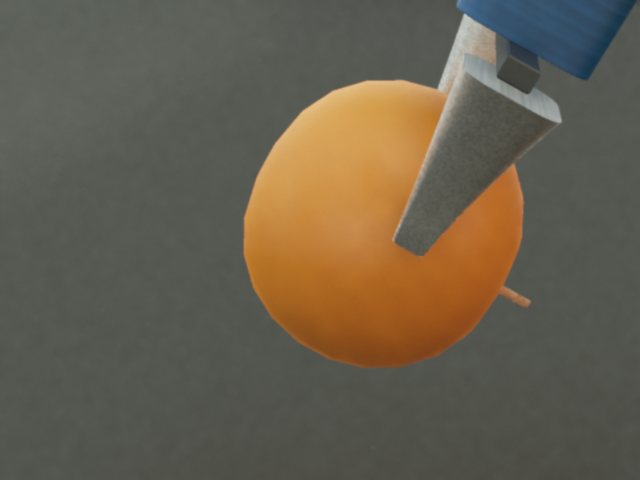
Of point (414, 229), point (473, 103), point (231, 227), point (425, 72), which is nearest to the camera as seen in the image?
point (473, 103)

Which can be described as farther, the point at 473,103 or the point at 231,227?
the point at 231,227

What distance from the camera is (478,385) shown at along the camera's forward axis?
503mm

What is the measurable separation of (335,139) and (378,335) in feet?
0.173

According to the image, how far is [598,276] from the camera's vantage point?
2.010ft

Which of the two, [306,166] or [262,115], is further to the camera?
[262,115]

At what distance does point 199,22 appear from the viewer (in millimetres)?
1301

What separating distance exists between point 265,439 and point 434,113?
0.177 meters

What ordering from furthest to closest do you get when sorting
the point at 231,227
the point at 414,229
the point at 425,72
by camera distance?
the point at 425,72 > the point at 231,227 > the point at 414,229

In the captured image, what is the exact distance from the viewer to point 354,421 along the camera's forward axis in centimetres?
47.6

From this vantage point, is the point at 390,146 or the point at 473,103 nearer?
the point at 473,103

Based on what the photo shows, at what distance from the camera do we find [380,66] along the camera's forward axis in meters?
1.082

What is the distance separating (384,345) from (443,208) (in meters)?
0.048

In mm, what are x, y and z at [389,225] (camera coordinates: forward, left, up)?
(318, -18, 4)

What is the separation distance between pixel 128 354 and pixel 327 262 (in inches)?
9.18

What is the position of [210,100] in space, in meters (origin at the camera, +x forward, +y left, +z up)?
(0.973, 0.085, 0.108)

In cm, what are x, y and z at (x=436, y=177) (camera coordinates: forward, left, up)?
(29.9, -2.8, 1.5)

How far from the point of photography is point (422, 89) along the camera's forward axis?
1.135 ft

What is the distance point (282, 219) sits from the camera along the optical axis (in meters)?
0.330

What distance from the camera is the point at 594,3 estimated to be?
29.8 centimetres

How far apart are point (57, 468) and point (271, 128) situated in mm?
475

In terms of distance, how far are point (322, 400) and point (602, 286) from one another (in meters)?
0.177

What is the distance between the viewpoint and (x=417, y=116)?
0.331 metres
